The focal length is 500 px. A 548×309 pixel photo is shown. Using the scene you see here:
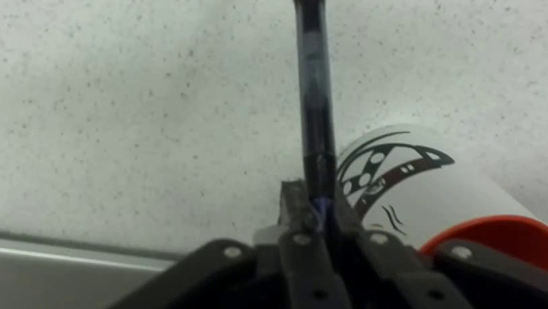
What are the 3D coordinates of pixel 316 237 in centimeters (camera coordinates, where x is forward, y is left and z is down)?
(13.2, -1.1, 2.2)

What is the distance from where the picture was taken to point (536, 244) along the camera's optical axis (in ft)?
0.790

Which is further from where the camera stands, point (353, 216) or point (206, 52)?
point (206, 52)

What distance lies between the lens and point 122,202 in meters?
0.288

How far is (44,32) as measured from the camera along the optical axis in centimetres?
24.1

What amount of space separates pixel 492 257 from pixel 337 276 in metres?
0.042

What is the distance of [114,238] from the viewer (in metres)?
0.298

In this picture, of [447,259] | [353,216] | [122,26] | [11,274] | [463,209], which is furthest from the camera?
[11,274]

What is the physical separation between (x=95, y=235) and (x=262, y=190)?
0.106 m

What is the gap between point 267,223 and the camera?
31.3cm

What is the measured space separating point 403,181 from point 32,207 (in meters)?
0.207

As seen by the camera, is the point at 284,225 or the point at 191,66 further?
the point at 191,66

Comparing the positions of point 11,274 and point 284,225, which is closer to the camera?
point 284,225

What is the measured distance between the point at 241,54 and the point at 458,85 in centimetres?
12.7

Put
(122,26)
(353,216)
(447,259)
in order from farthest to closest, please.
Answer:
(122,26) > (353,216) > (447,259)

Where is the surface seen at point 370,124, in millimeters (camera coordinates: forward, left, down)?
(297, -55, -18)

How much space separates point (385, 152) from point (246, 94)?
0.082m

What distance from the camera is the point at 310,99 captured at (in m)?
0.161

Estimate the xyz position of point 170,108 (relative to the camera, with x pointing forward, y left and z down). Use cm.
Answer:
(27.0, 5.7, -2.6)

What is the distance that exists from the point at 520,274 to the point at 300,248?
4.9cm

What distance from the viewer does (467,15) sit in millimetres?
281

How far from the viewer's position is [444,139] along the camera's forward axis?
30.3 centimetres

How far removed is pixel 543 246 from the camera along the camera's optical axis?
23.7 centimetres
